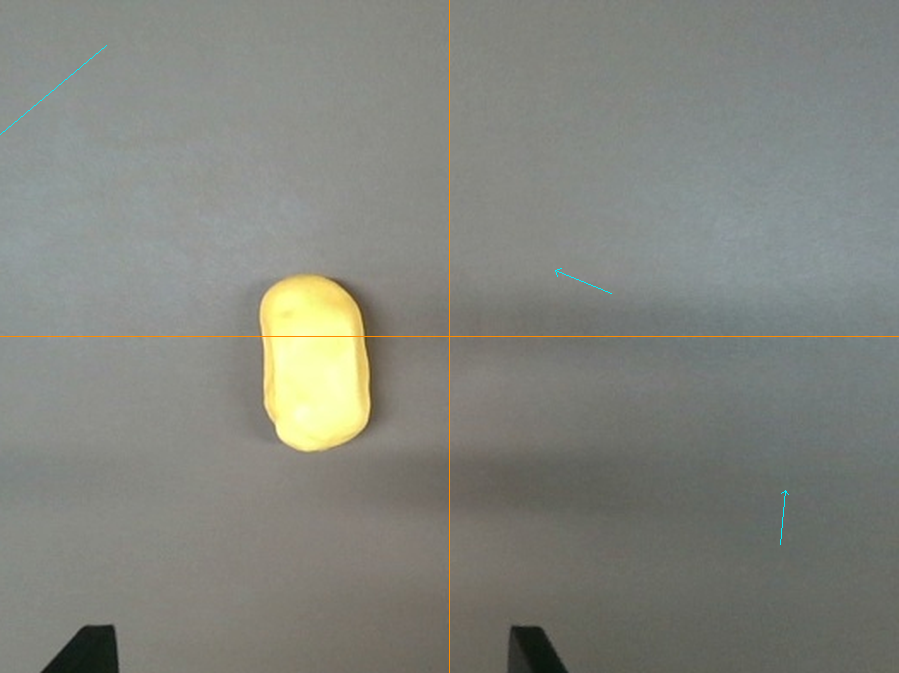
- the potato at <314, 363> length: 3.4 inches
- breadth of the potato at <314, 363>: 2.1 inches
